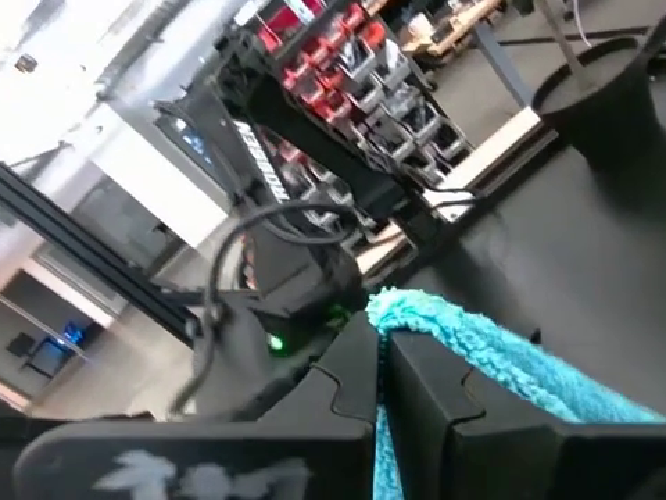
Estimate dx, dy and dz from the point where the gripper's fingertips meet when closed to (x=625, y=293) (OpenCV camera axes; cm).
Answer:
(24.8, 2.0, 28.7)

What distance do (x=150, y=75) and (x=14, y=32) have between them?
41.00 inches

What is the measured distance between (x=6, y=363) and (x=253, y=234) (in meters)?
5.16

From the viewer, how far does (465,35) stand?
1.92m

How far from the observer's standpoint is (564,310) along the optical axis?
1.415ft

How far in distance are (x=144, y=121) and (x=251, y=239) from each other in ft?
14.29

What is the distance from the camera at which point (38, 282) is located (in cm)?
436.2

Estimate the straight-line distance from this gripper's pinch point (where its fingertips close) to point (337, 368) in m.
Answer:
0.04

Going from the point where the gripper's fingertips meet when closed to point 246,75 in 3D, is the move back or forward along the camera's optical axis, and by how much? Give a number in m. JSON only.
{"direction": "forward", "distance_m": 0.338}

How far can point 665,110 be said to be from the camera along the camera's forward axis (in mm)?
526

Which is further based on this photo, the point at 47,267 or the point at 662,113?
the point at 47,267

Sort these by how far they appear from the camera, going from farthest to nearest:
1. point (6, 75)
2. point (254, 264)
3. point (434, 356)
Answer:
1. point (6, 75)
2. point (254, 264)
3. point (434, 356)

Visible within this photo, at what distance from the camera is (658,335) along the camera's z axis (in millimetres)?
349

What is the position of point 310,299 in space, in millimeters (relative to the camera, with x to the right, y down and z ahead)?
(-16, 34, 312)

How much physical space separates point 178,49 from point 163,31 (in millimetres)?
190

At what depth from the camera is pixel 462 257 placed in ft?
2.02

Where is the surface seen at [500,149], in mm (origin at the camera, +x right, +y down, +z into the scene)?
(261, -157, 700)

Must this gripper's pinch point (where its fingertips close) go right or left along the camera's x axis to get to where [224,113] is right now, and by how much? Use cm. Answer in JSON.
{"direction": "left", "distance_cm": 10.8}

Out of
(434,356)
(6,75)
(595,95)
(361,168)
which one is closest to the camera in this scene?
(434,356)

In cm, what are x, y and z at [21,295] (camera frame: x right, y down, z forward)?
(-302.6, 43.9, 432.6)

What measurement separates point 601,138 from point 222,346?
47.1cm

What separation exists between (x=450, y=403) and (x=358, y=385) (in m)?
0.01

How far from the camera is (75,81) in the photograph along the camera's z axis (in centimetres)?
386.0

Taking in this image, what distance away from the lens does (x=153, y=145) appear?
4.25 m

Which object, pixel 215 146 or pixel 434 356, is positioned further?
pixel 215 146

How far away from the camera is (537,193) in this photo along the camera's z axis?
595mm

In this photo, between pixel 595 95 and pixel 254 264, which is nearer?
pixel 254 264
